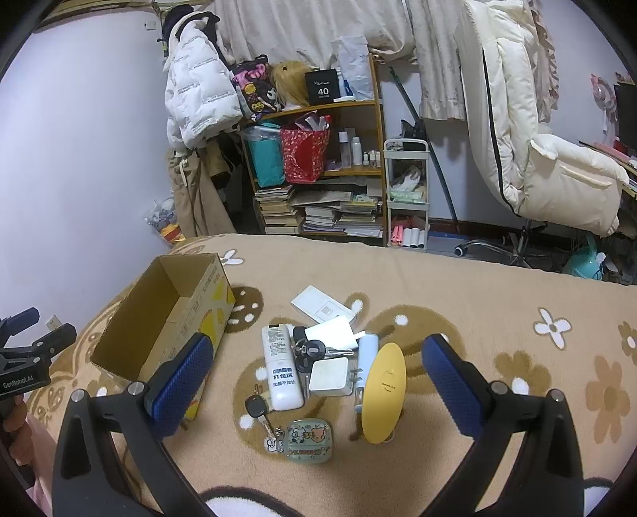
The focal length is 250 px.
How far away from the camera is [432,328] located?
329 millimetres

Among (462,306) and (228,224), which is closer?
(462,306)

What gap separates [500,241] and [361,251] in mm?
1128

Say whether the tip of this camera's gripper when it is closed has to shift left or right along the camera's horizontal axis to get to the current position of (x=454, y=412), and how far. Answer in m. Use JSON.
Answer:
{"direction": "right", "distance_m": 0.049}

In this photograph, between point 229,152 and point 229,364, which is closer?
point 229,364

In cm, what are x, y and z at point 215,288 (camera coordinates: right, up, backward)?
(-16.0, -3.9, -36.5)

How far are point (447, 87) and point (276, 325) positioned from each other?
110.3cm

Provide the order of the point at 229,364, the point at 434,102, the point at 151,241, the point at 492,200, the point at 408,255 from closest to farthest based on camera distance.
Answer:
the point at 229,364 → the point at 408,255 → the point at 434,102 → the point at 492,200 → the point at 151,241

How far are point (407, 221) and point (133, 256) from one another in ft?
5.055

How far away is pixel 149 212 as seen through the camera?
3.808 ft

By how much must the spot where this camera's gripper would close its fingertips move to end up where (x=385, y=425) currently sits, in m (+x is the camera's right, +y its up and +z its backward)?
(0.074, -0.139, -0.089)

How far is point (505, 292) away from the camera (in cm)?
35.0

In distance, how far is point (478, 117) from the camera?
0.552 m

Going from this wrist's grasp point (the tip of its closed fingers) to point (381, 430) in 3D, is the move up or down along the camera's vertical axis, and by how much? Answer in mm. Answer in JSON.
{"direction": "down", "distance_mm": 141}

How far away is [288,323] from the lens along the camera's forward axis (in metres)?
0.386

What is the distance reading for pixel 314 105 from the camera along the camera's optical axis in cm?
91.6

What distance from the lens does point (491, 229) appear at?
1.148 m

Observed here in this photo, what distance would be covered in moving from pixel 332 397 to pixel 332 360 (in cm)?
4.8

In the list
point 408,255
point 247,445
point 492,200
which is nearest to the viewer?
point 247,445

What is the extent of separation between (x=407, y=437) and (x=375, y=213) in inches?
41.50

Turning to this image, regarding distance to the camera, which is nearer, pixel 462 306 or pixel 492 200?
pixel 462 306

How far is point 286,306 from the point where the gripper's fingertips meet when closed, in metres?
0.296

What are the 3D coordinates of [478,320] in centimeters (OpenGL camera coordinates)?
(25.4, -8.8, -31.9)

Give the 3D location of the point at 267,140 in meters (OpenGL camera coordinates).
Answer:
(-0.223, 0.559, -0.991)

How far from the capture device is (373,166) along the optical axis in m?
1.049

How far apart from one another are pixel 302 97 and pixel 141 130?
980 mm

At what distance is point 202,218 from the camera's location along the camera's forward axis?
1258 millimetres
